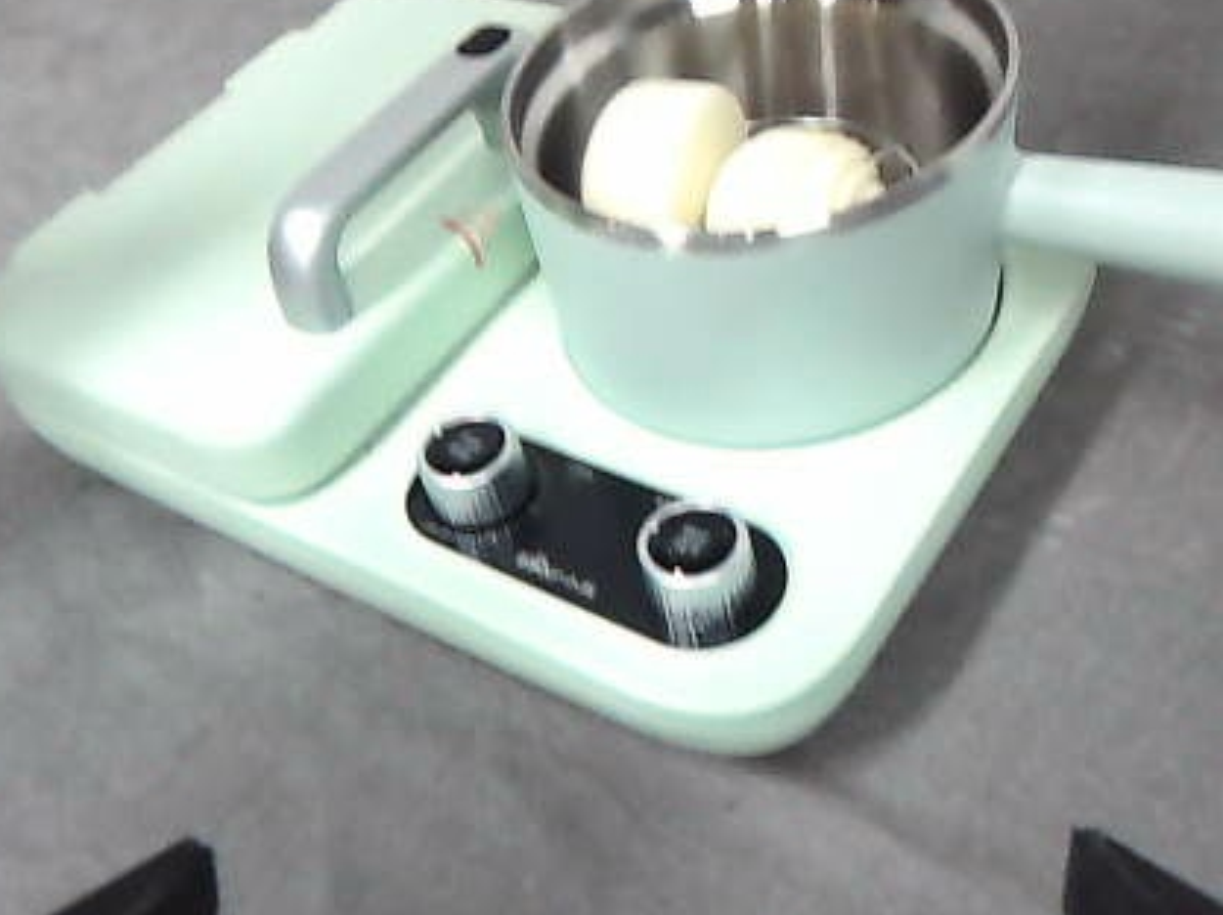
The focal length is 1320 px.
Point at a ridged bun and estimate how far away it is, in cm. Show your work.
Position in the image: (793, 183)
Edges: (717, 180), (878, 180)
Size in pixels = 878 - 717 = 161 px
Real size ~ 5.0 cm
Depth = focal length * real size / size in pixels = 1320 * 5.0 / 161 = 41.0 cm
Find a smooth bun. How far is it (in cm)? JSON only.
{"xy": [661, 151], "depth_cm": 41.9}
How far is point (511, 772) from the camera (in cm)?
42.7
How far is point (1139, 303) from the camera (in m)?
0.513
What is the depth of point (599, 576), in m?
0.399
